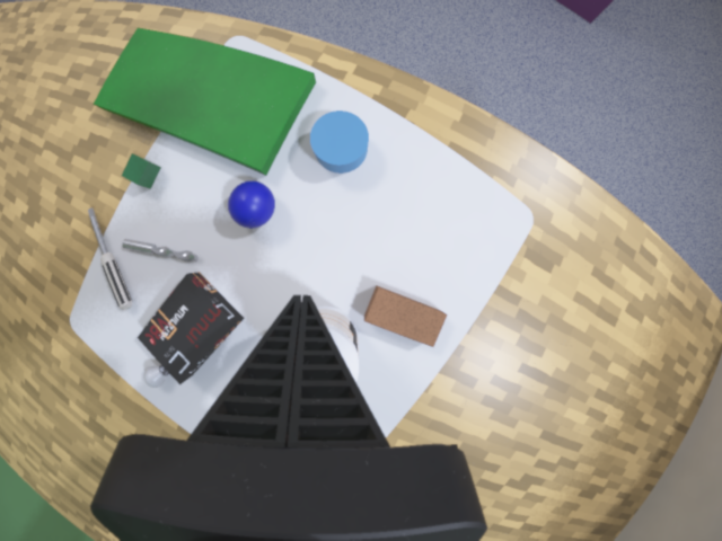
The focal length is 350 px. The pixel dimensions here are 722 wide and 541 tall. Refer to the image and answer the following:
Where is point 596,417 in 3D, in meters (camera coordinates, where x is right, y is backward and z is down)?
(0.268, -0.310, 0.162)

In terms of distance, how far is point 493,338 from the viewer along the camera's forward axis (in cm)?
30.3

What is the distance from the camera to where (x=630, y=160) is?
1177 millimetres

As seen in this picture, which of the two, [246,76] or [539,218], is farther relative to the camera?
[539,218]

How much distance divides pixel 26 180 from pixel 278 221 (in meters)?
0.354

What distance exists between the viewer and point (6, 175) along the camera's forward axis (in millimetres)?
284

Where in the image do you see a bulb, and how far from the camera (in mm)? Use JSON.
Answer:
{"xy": [155, 375], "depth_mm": 280}

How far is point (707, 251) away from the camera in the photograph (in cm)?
120.5

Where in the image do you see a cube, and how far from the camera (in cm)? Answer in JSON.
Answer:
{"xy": [141, 171], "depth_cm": 26.6}

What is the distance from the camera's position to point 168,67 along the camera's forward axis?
0.869ft

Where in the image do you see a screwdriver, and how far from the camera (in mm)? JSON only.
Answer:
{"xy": [111, 268], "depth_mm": 280}

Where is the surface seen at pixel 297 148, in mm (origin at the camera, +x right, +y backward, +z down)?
(-55, -292, -108)

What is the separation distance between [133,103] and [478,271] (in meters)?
0.367

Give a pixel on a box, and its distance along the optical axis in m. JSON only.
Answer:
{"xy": [404, 316], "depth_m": 0.276}

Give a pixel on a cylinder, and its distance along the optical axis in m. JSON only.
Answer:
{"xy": [340, 141], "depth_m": 0.263}

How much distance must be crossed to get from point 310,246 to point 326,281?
33 mm

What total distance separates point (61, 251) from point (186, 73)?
24.3cm

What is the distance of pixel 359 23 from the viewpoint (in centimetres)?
113.6

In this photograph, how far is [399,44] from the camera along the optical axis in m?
1.143

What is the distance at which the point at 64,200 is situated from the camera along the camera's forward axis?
289mm

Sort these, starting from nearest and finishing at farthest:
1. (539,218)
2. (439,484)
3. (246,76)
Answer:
1. (439,484)
2. (246,76)
3. (539,218)

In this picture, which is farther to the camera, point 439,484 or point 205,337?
point 205,337

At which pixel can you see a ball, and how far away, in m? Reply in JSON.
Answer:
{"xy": [251, 204], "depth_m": 0.255}
